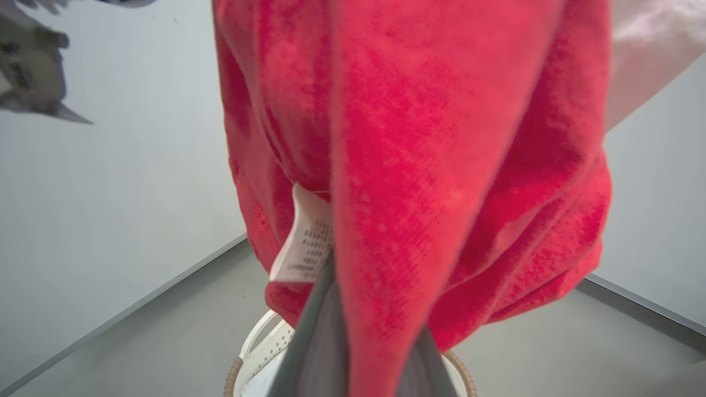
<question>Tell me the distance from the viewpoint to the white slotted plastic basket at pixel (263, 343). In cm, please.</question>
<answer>42</answer>
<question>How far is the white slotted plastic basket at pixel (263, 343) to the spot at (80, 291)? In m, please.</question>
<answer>0.32</answer>
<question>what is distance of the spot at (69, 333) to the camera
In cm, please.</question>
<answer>44</answer>
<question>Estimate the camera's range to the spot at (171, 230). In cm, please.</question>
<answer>51</answer>
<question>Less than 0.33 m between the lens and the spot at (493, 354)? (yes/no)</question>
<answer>no</answer>
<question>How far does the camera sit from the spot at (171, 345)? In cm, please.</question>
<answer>52</answer>
